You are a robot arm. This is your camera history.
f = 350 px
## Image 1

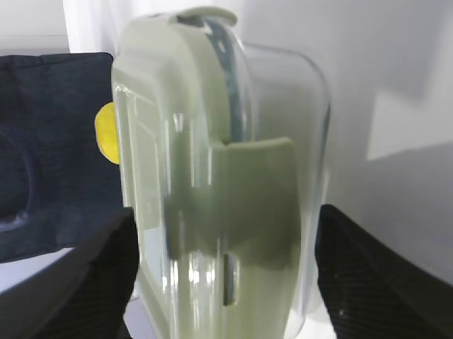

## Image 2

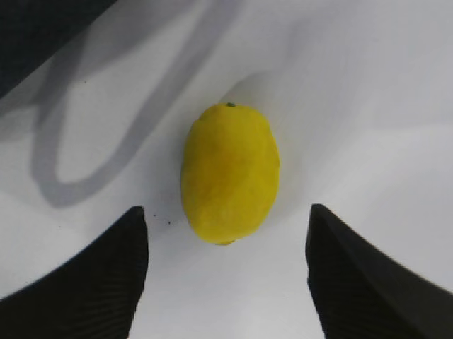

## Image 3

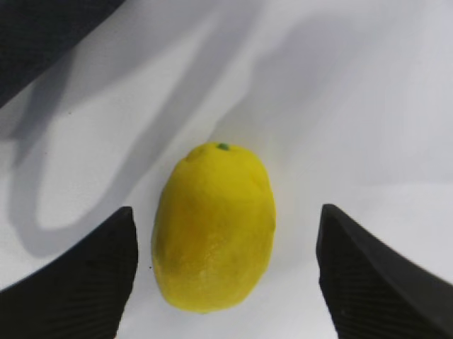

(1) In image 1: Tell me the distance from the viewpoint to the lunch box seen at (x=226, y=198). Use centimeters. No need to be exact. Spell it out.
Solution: Nine centimetres
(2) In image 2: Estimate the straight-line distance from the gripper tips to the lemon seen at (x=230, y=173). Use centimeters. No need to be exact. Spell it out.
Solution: Four centimetres
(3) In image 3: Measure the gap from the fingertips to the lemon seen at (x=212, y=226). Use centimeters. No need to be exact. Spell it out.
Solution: One centimetre
